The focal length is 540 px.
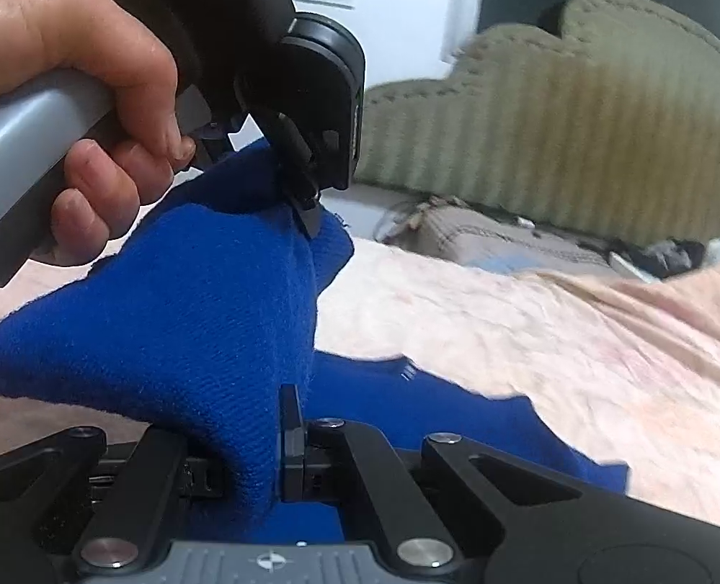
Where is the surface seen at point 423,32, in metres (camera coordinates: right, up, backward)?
(0.203, 0.736, -1.403)

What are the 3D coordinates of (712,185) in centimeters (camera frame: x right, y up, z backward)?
(122.9, 34.0, -152.3)

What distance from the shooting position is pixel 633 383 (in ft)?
1.573

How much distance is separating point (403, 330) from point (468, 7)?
128.0cm

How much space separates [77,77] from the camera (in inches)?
5.08

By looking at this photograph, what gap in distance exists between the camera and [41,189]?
12.8 cm

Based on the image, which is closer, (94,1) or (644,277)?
(94,1)

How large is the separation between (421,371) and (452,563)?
0.364m

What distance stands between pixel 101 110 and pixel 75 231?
37 millimetres

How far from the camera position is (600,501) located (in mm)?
69

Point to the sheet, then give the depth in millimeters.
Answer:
(600, 351), 550 millimeters

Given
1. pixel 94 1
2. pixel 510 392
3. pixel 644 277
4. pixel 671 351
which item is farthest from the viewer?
pixel 644 277

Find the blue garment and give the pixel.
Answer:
[175,336]

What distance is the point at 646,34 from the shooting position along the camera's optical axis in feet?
4.486

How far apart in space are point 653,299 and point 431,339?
41.9cm

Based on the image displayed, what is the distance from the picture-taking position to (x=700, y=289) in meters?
0.741

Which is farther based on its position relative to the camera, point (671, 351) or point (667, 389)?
point (671, 351)

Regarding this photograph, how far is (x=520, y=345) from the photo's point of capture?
0.522m

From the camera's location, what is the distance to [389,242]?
4.731 ft
